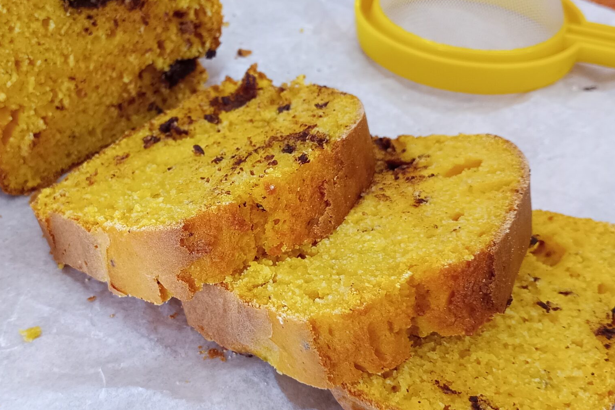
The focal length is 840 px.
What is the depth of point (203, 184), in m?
0.246
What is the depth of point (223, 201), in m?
0.246
